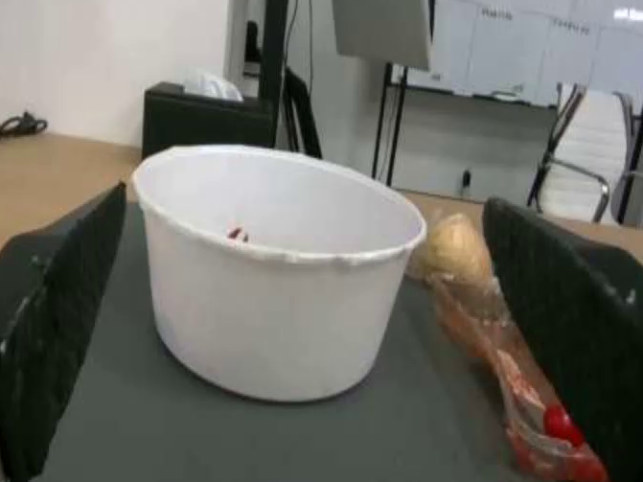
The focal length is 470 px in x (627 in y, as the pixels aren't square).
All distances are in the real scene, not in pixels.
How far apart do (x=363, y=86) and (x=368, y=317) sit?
9.456 feet

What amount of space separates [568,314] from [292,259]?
183 millimetres

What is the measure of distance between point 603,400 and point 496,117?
3416 millimetres

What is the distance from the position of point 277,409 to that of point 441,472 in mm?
108

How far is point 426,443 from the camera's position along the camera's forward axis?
32.5cm

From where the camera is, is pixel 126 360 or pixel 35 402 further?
pixel 126 360

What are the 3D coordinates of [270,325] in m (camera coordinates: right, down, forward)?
(-0.032, 0.039, 0.291)

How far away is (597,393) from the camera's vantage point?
0.092 metres

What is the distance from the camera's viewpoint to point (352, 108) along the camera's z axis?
10.213 ft

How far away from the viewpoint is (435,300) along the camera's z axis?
47.0 centimetres

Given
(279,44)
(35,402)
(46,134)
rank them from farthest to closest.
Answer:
(279,44) → (46,134) → (35,402)

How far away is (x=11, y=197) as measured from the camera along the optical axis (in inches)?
20.53

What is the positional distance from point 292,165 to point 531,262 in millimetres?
378

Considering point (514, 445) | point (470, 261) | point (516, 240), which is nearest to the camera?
point (516, 240)

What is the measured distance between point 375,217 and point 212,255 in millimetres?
195

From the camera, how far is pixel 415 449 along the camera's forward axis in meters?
0.318

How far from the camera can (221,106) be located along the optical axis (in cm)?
70.1

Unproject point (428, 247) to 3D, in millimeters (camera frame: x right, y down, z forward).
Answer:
(116, 4, 527)

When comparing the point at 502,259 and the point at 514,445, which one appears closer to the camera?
the point at 502,259

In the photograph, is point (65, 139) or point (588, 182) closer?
point (65, 139)

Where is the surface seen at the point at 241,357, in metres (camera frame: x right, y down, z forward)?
(-0.053, 0.057, 0.302)

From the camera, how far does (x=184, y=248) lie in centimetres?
28.4

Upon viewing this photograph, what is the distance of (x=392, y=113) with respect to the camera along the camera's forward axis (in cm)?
303.8
